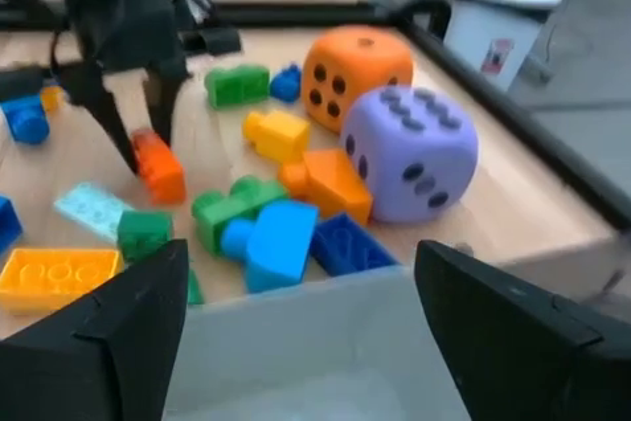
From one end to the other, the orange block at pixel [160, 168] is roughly 6.5 cm.
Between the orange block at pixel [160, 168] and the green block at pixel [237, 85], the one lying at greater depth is the green block.
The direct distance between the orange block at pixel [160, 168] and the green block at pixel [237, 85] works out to 16.1 cm.
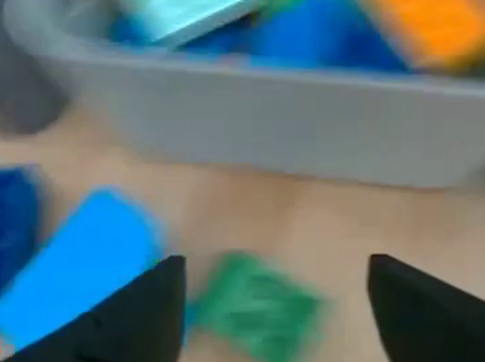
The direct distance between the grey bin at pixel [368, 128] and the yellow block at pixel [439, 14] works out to 6.6 cm.
